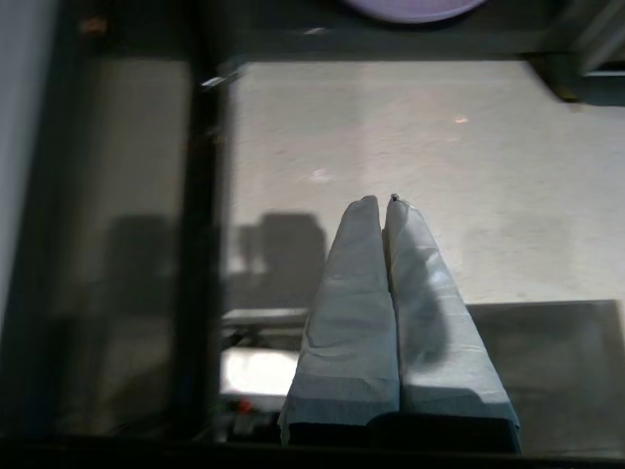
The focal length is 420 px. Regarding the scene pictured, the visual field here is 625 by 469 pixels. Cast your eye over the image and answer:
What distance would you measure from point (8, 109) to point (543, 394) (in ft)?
1.357

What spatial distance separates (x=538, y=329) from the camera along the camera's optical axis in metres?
0.372

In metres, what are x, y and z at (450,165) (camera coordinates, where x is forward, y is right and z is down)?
(0.411, 0.137, -0.069)

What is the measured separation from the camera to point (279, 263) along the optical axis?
0.394 m

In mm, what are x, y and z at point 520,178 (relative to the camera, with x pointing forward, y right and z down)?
(406, 208, -56)

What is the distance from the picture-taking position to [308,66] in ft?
1.453

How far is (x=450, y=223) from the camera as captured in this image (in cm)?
39.6

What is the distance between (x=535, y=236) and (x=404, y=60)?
226 mm

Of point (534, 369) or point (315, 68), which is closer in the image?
point (534, 369)

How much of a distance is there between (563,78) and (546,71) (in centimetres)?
2.5

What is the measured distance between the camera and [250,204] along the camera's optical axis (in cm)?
41.0

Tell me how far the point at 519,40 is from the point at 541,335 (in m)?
0.271

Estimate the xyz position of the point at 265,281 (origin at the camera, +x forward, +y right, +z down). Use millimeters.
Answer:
(391, -42, 43)

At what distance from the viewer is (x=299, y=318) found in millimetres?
380

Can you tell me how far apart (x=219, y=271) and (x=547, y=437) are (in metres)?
0.326

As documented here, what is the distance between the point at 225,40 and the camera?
36.7 centimetres

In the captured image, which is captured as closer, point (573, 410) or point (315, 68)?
point (573, 410)

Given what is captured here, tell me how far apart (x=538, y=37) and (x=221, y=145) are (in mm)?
310

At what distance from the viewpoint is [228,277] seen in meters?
0.393

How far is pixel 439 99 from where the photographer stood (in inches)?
16.89
